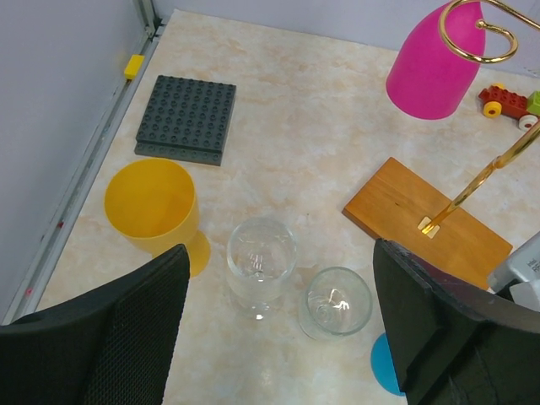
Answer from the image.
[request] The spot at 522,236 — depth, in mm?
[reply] 519 mm.
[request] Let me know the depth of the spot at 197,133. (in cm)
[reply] 55.0 cm.
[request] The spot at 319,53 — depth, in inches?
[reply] 26.1 in.
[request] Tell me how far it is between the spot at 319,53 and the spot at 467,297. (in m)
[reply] 0.650 m.
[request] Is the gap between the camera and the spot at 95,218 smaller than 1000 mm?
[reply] Yes.
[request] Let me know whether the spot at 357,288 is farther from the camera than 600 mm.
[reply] No.
